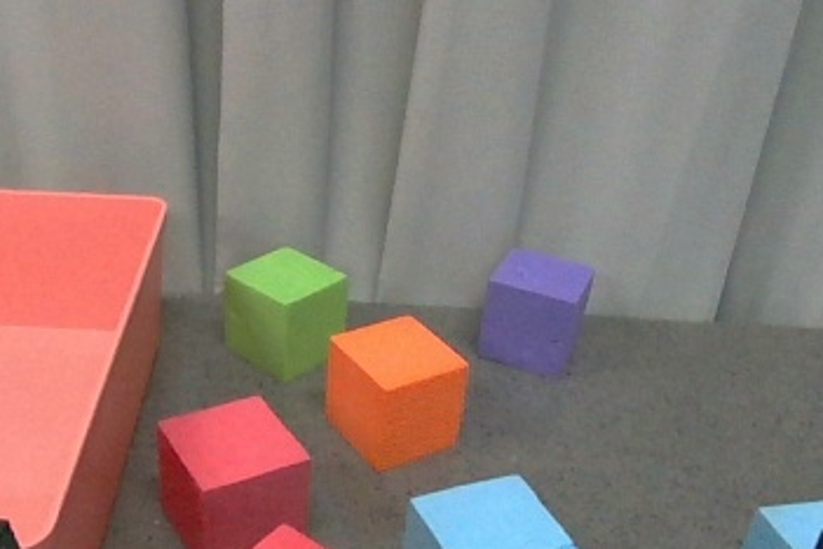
Edge to edge, how wide is the purple cube?
Around 6.4 centimeters

How far from the camera would you say the purple cube is?
Around 62.9 centimeters

